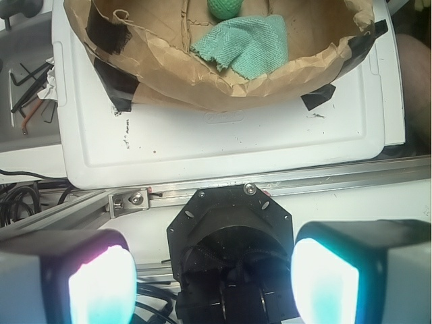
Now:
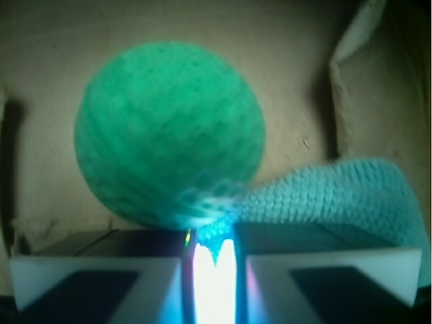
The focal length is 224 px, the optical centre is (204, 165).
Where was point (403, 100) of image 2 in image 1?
[312, 21]
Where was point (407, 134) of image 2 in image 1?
[310, 32]
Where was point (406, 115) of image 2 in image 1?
[312, 26]
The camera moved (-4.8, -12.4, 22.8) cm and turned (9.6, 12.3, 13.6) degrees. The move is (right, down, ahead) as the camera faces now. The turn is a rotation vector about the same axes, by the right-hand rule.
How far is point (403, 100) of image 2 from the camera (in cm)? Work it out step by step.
In image 1: (312, 21)
Lens distortion: too large to triangulate
Depth by eye ≈ 8.3 cm
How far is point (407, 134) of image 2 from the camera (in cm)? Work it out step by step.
In image 1: (310, 32)
Lens distortion: too large to triangulate
Depth by eye ≈ 8.4 cm
